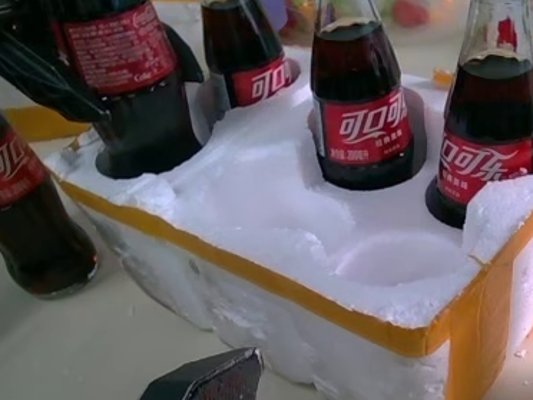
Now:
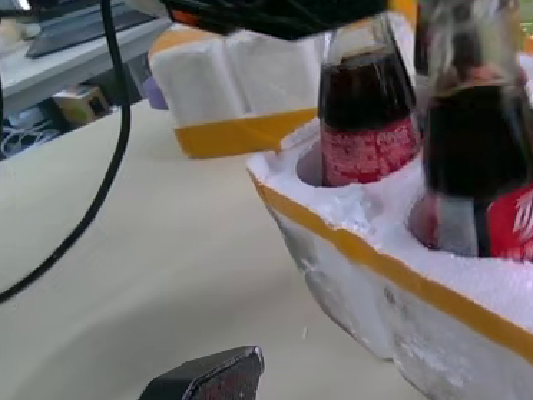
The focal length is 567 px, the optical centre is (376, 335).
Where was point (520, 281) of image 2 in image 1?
[292, 244]
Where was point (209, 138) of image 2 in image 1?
[15, 128]
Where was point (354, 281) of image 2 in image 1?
[163, 257]
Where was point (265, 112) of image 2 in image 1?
hidden
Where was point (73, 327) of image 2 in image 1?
out of view
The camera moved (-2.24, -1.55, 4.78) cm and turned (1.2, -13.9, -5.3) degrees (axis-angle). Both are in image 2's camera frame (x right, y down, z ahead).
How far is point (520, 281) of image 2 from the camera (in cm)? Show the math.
Same point in image 1: (292, 244)
Lens distortion: small
Corrected for the turn = (292, 244) rotated by (-1.2, 13.9, 5.3) degrees = (438, 256)
Shift in x = 438 - 520 = -82 px
Pixels from centre = 438 - 376 = 62 px
Depth = (focal length * move right - pixels from centre * move ahead) / shift = (567 * (-2.24) - 62 * 4.78) / (-82) = (-1270.08 - 296.36) / (-82) = -1566.44 / (-82) = 19.1 cm
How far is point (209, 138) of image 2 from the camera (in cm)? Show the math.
Same point in image 1: (15, 128)
Lens distortion: too large to triangulate
Estimated depth ≈ 54.6 cm
